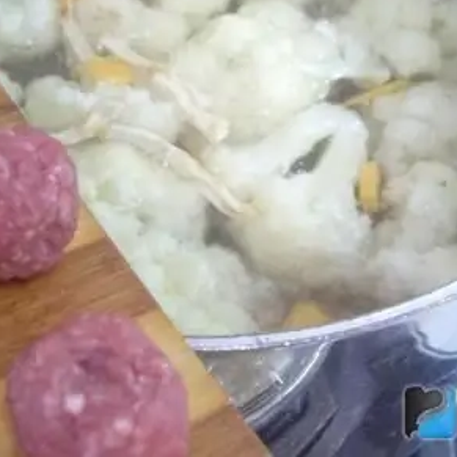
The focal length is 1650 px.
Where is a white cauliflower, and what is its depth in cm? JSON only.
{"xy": [261, 66], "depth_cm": 51.2}
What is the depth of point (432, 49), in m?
0.531
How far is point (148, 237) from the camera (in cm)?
47.0
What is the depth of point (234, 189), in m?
0.488
